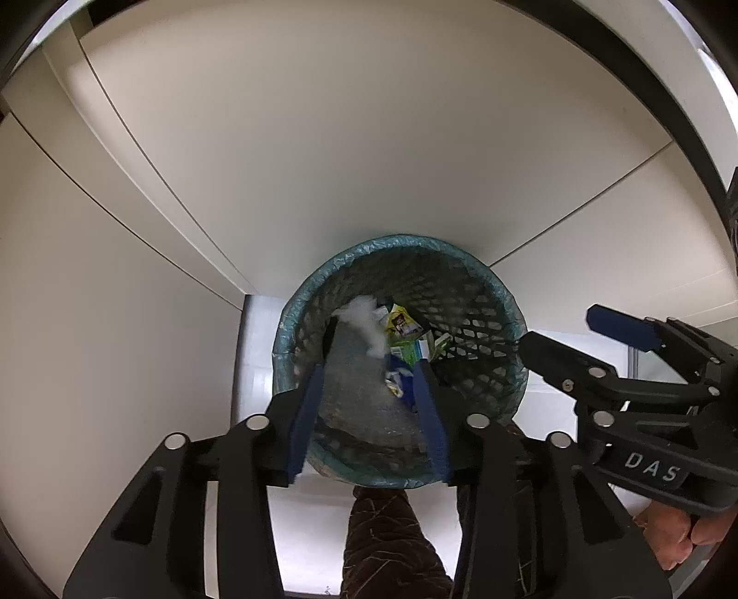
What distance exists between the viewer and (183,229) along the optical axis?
12.30 inches

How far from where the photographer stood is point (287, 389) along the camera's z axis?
258mm

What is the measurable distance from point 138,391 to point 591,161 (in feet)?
1.625

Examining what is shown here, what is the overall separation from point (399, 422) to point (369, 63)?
401 mm

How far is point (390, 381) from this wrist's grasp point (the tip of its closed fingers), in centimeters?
33.2

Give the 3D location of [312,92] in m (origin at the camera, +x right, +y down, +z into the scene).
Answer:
(-0.030, -0.118, 0.126)

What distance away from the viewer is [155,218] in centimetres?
25.5

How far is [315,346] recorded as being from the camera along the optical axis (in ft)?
1.104

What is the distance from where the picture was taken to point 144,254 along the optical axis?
0.249m

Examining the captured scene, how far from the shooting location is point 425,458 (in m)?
0.297

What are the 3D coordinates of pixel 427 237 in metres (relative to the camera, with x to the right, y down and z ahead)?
(0.065, -0.069, 0.292)

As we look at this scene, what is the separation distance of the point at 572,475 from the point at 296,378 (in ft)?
0.841

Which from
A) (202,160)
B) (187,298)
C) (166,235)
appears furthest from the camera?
(187,298)

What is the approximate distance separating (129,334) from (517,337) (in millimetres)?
445

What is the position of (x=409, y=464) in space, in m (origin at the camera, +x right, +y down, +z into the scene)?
(0.050, 0.185, 0.286)

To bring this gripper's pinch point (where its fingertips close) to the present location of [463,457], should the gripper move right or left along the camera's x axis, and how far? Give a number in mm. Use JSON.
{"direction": "right", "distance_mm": 26}

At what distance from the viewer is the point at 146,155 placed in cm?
16.1

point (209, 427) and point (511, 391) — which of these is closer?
point (511, 391)

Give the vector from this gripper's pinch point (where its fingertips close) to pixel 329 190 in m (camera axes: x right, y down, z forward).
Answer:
(-0.032, -0.132, 0.100)

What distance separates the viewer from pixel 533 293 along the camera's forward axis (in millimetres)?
443

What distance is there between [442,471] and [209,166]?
0.253 m

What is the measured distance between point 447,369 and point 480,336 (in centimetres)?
10.0

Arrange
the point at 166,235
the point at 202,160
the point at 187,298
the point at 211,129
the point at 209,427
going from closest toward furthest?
the point at 211,129 → the point at 202,160 → the point at 166,235 → the point at 187,298 → the point at 209,427

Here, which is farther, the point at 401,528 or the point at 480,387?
the point at 401,528

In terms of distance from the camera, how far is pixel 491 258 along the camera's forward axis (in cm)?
33.4

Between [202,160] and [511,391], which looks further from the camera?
[511,391]

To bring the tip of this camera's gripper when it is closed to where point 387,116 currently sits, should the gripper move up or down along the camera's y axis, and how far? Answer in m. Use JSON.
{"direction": "up", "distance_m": 0.146}
